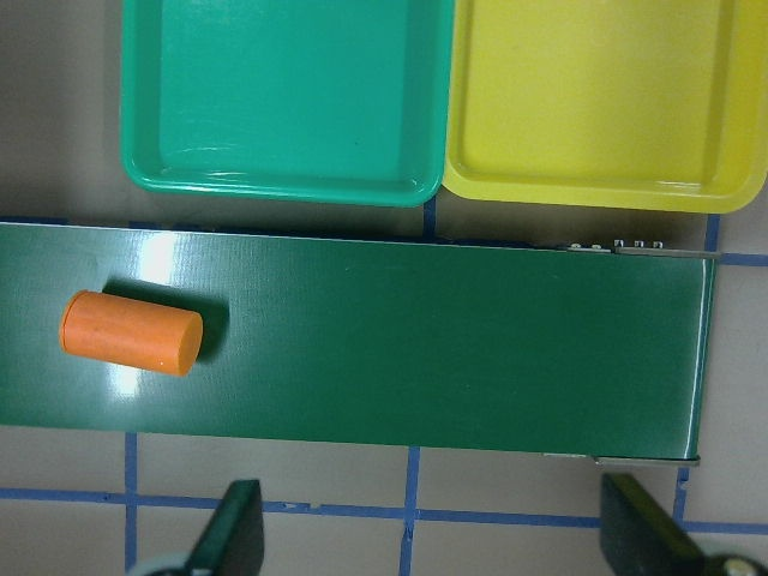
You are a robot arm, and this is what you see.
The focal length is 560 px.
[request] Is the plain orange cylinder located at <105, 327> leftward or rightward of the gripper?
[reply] left
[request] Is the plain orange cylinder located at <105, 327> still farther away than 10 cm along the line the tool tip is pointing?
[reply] yes
